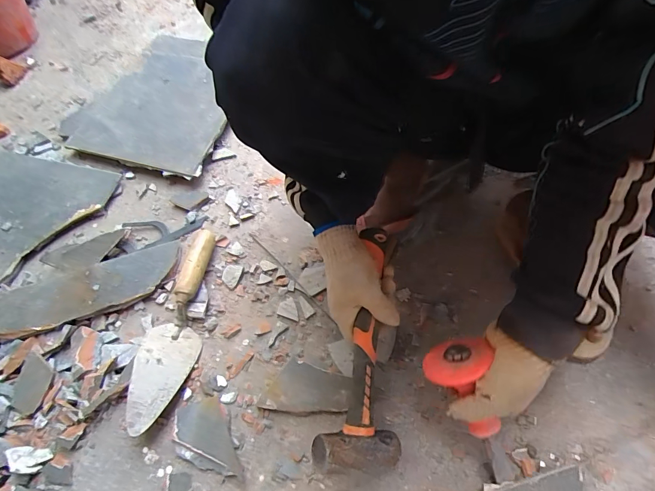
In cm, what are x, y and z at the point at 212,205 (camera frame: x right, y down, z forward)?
(-20.1, -7.0, 66.7)

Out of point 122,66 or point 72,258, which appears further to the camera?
point 122,66

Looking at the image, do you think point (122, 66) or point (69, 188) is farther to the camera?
point (122, 66)

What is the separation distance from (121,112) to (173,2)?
1.324 feet

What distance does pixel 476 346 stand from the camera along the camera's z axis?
15.93 inches

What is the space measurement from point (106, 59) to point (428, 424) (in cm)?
99.6

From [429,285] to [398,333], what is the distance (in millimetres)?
88

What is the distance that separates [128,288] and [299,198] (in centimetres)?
31.2

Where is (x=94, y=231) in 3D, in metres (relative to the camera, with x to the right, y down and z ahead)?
(-0.396, -0.024, 0.648)

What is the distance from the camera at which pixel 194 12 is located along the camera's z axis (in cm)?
96.4

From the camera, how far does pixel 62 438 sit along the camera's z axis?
0.495 meters

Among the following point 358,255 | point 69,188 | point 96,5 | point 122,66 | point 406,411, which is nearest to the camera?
point 358,255

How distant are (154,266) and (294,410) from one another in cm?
31.2

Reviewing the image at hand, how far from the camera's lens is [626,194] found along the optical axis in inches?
12.38

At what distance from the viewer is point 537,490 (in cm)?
41.7

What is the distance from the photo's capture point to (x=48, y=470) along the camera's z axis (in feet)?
1.588

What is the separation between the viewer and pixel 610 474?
42.9 cm

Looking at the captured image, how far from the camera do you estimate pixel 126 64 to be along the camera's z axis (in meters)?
0.852

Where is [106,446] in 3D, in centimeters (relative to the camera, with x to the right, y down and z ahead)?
(-29.3, 26.8, 50.6)

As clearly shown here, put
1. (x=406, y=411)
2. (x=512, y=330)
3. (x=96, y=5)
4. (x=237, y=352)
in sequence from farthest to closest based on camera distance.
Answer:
(x=96, y=5) → (x=237, y=352) → (x=406, y=411) → (x=512, y=330)

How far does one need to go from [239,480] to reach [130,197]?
49.6 centimetres

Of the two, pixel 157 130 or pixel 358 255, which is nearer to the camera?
pixel 358 255

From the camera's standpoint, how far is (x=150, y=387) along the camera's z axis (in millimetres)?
506
